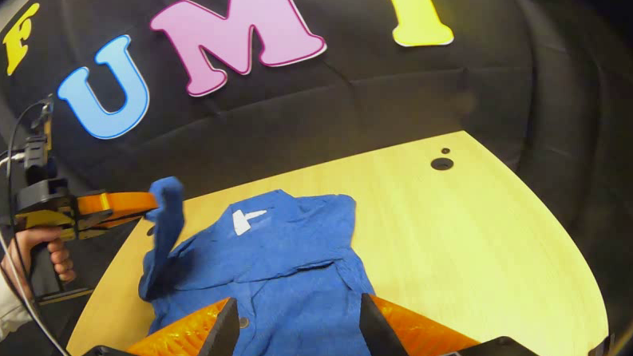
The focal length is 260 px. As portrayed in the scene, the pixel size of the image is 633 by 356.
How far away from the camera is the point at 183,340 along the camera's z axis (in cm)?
7.9

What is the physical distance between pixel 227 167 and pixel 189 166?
124 mm

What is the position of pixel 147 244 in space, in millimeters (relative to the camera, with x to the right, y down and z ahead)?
(-524, 226, 644)

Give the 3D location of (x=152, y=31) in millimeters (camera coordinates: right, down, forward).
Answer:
(-403, -449, 455)

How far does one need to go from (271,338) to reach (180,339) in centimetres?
26.8

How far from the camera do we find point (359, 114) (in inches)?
24.99

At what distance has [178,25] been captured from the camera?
454 mm

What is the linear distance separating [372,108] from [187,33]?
0.510 metres

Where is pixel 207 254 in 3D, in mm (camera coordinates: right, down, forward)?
(-244, 193, 515)

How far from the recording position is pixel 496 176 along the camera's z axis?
18.52 inches

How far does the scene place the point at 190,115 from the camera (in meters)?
0.618

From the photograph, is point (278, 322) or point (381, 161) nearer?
point (278, 322)

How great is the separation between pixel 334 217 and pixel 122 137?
0.694 m

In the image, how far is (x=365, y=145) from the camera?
27.42 inches

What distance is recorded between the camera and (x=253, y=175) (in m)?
0.755

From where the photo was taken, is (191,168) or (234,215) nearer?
(234,215)

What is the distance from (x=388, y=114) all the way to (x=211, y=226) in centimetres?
56.5

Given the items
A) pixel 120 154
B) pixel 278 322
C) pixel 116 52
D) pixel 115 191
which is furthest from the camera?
pixel 115 191

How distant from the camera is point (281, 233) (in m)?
0.494

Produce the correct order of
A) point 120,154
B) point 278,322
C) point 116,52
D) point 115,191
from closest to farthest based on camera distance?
point 278,322 → point 116,52 → point 120,154 → point 115,191

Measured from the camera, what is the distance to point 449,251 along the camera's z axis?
35.0 cm

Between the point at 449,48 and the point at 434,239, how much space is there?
52.6cm
